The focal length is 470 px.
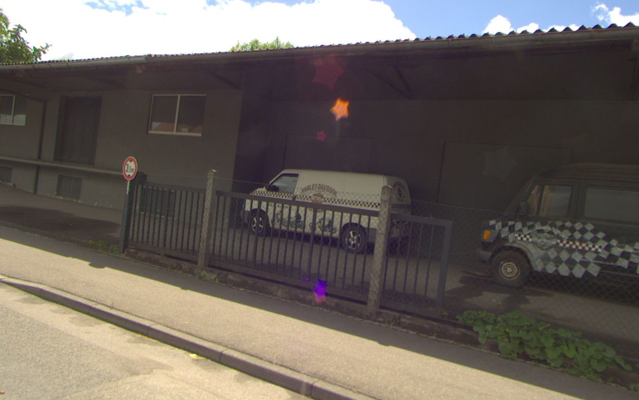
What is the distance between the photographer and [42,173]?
18.8 meters

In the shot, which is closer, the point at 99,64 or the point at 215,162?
the point at 99,64

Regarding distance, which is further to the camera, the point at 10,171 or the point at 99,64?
the point at 10,171

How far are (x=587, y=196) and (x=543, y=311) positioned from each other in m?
2.54

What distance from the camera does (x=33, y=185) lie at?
19025mm

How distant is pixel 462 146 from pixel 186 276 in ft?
25.9

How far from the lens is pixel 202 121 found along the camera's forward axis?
14.8 metres

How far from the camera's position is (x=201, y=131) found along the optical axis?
48.3ft

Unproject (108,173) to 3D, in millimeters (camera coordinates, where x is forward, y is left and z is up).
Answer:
(15844, 7237, 873)

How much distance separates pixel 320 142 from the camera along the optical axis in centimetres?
1413

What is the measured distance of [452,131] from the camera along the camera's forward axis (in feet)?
39.9

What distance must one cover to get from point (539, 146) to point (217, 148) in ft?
29.1

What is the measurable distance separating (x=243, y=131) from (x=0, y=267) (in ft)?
26.3

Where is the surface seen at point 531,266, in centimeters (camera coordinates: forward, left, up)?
(892, -404, -122)

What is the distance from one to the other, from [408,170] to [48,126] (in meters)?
14.9

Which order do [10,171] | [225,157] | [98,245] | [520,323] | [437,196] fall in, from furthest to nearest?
[10,171], [225,157], [437,196], [98,245], [520,323]

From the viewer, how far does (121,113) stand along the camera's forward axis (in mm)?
16517

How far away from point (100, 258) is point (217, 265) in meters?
2.26

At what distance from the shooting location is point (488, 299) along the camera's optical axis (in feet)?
24.7

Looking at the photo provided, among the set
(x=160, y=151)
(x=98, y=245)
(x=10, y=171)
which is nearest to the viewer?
(x=98, y=245)

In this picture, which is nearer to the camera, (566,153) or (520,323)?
(520,323)

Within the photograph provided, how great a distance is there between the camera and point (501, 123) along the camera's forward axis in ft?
38.1

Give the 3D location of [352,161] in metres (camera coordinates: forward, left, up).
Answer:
(13.61, -0.98, 1.08)
